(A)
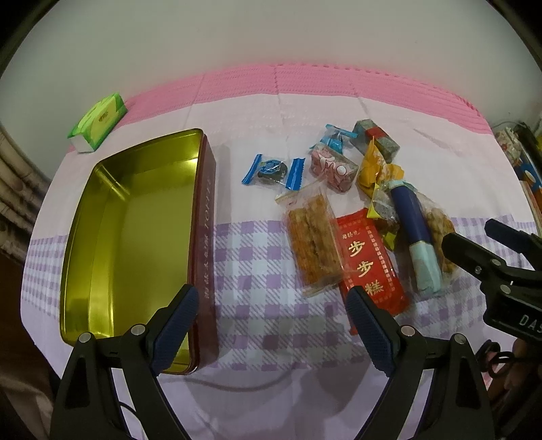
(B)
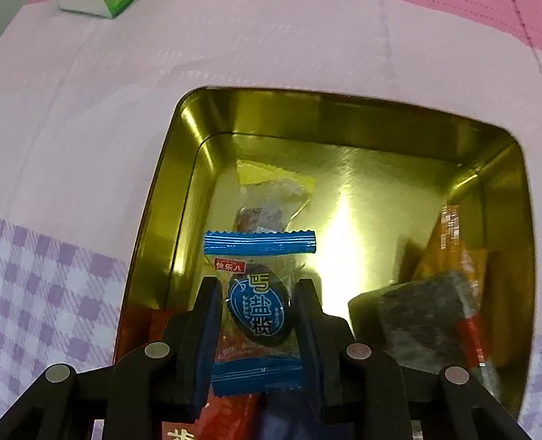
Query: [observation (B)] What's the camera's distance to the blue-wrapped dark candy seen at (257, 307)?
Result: 0.121 metres
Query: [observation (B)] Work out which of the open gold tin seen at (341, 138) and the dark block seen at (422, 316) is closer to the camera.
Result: the dark block
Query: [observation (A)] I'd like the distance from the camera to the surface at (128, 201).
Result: 0.228 metres
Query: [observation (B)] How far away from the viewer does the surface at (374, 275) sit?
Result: 0.167 metres
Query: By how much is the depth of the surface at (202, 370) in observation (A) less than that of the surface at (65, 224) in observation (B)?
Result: 0.034 metres
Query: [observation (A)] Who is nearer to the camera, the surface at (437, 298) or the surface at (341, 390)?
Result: the surface at (341, 390)
